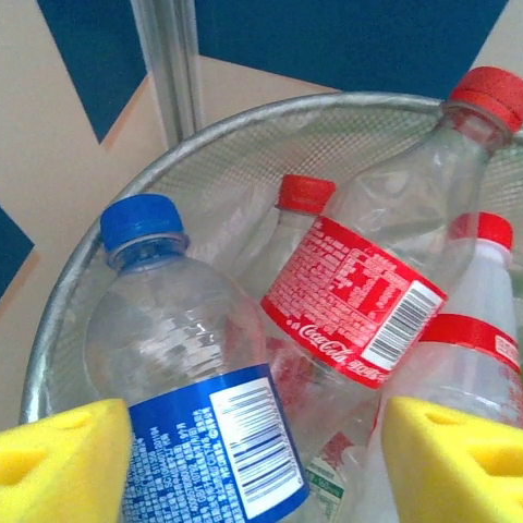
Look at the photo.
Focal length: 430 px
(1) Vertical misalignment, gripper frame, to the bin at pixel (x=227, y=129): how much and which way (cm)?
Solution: 4.2cm up
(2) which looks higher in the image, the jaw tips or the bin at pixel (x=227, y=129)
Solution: The bin at pixel (x=227, y=129)
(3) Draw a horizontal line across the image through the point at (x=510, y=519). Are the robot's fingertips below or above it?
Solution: Above
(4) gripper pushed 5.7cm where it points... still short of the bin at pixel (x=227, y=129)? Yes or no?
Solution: Yes
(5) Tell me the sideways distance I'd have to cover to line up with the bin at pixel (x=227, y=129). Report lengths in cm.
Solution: 1.2cm to the left
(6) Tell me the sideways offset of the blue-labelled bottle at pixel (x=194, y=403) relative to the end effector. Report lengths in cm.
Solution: 1.7cm to the left
